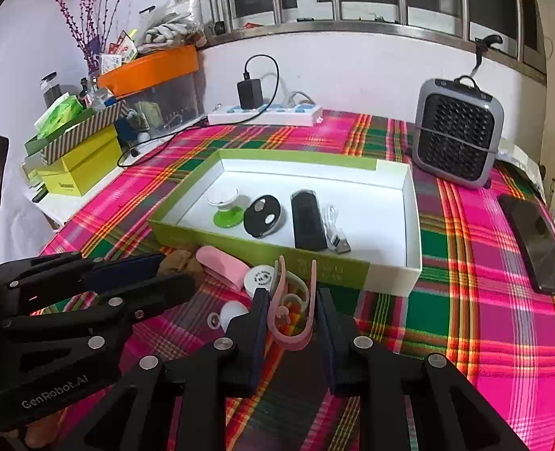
The segment joining the surface at x=127, y=66 and the surface at x=304, y=172 has a length of 0.50m.
The depth at the surface at x=157, y=301 is 0.11m.
Of the surface at x=304, y=172 and the surface at x=329, y=81, the lower depth value goes to the surface at x=304, y=172.
The camera is separated from the surface at x=374, y=144 by 0.37m.
Looking at the surface at x=127, y=66 and the surface at x=143, y=118, the one further back is the surface at x=143, y=118.
From the viewpoint of this photo, the surface at x=356, y=315 is 0.16m away.
Measured in 3D, the distance from the surface at x=143, y=118 to the surface at x=329, y=81 is 0.46m.
